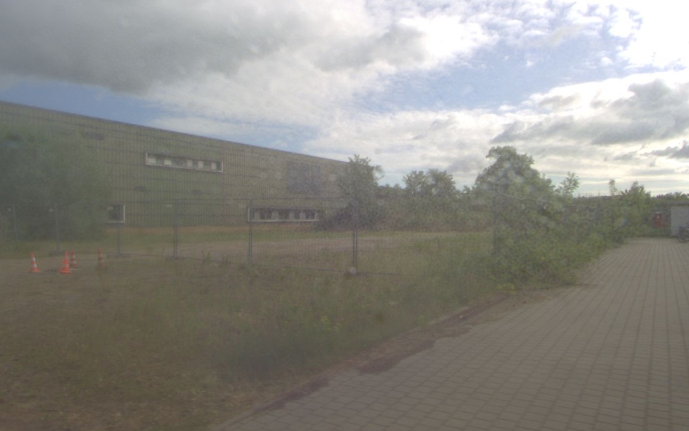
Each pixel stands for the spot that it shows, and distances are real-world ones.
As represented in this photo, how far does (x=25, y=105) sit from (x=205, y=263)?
35582 millimetres

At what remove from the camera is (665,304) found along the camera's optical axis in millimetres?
8816

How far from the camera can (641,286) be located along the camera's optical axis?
1112cm

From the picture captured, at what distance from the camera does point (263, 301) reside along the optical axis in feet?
29.3

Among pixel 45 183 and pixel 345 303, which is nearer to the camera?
pixel 345 303

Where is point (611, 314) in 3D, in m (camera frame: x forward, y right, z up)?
(7.96, 4.03, -1.43)

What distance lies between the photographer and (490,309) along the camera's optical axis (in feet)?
27.6

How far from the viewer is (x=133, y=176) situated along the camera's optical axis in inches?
2000

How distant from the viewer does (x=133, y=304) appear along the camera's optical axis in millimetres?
8926

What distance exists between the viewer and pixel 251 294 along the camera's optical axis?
33.2ft

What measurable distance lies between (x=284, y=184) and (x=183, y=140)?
18.2 meters

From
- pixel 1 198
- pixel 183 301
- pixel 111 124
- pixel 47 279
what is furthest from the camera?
pixel 111 124

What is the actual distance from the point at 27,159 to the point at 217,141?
3454cm

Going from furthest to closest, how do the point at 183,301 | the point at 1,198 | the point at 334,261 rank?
the point at 1,198 → the point at 334,261 → the point at 183,301

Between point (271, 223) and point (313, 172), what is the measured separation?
17.1 metres

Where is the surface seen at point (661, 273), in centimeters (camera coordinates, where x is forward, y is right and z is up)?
(1339, 802, -142)

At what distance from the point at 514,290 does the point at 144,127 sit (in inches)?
1916

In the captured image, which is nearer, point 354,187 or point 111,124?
point 111,124

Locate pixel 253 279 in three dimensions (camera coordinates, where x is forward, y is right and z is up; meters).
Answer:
(12.09, -2.11, -1.43)

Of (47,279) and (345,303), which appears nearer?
(345,303)

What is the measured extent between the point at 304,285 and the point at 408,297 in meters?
3.34

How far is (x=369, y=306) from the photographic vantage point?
23.6 ft

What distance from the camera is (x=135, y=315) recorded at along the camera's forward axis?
26.5 ft
